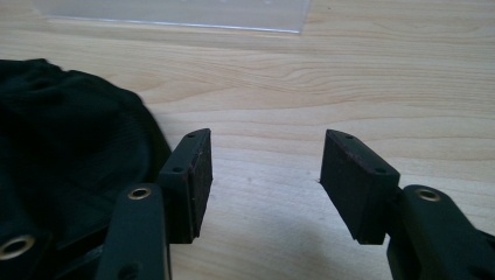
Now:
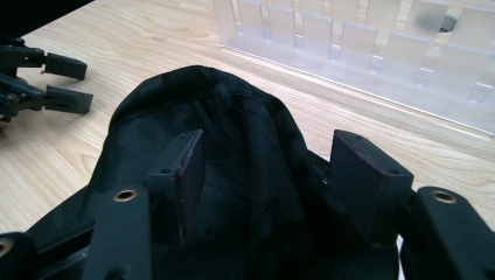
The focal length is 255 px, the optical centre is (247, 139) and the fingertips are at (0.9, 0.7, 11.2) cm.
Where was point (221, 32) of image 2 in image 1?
[43, 4]
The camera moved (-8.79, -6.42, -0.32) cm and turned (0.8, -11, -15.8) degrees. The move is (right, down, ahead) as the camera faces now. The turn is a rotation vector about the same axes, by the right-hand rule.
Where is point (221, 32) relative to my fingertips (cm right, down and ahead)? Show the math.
Same point in image 1: (43, 4)
Lens distortion: small
Without the rotation = (43, 4) rotated by (-0.8, 11, 15.8) degrees = (151, -16)
Parallax in x = 151 − 221 = -70 px
Pixels from centre = 151 − 247 = -96 px
Depth = (focal length × move right − pixels from centre × move ahead) / parallax = (255 × (-8.79) − (-96) × (-0.32)) / (-70) = (-2241.45 − 30.72) / (-70) = -2272.17 / (-70) = 32.5 cm
Right of the camera ≈ -3.3 cm
Down from the camera ≈ -13.8 cm
Offset = (right, down, depth) − fingertips = (-3.3, -13.8, 32.5) − (0.9, 0.7, 11.2) = (-4.2, -14.5, 21.3) cm
Between the fingers? no
